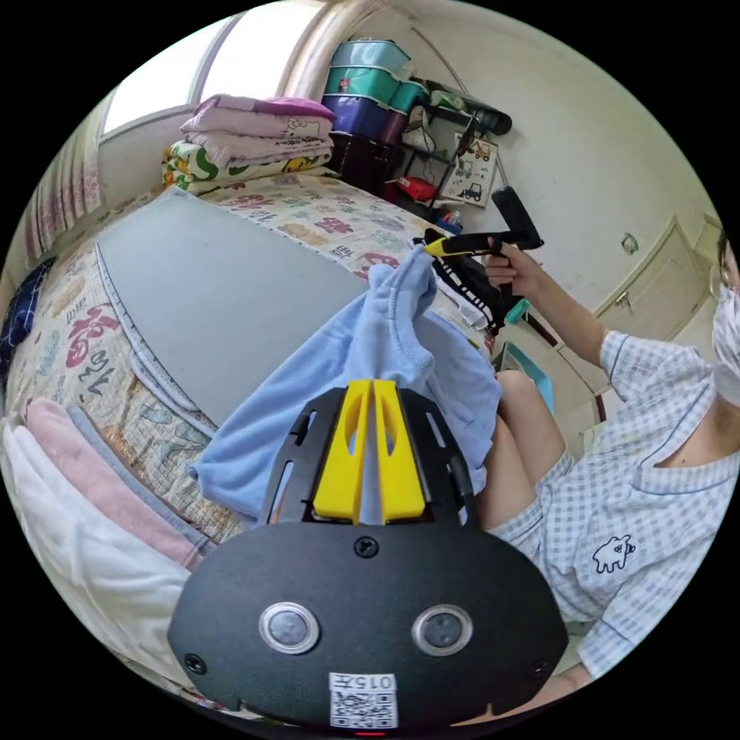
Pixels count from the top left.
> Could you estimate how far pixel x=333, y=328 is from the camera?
41.5 centimeters
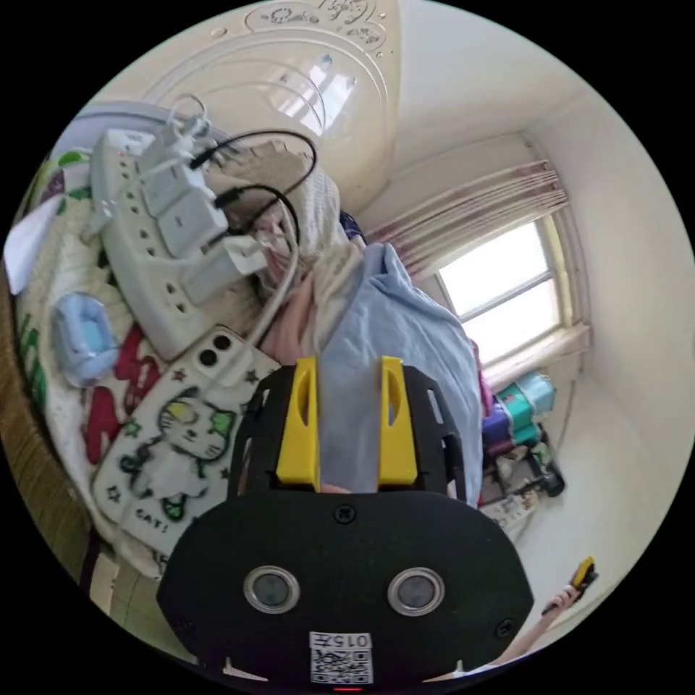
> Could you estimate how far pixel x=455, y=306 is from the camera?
219.5 centimeters
